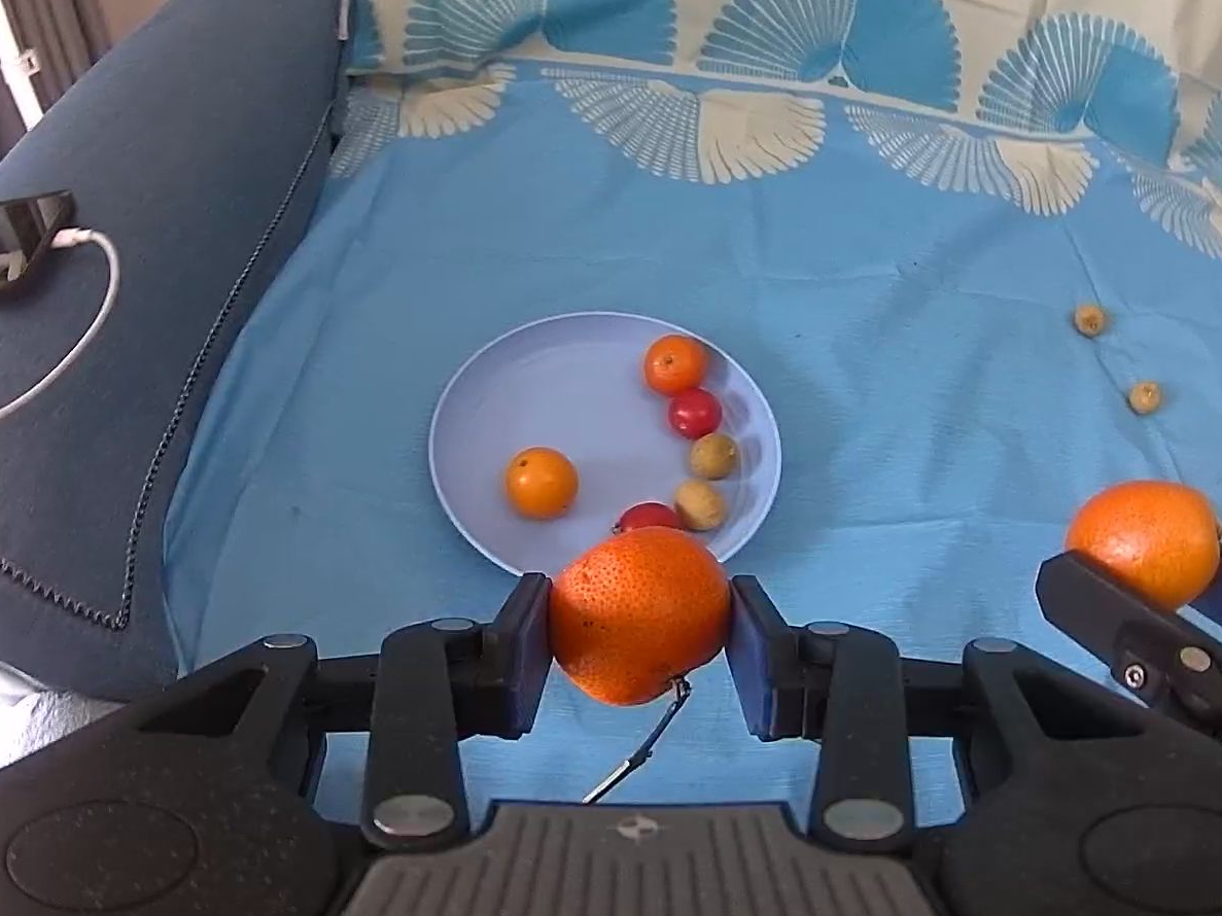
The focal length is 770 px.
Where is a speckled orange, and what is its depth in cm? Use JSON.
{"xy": [637, 611], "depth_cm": 12.5}
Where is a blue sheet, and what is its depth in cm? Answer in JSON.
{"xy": [923, 359], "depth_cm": 49.7}
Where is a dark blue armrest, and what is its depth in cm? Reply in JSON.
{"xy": [151, 256], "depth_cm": 35.9}
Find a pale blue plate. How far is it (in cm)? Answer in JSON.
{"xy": [501, 400], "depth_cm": 44.1}
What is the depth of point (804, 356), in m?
0.491
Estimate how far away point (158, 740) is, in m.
0.063
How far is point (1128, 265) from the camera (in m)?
0.585
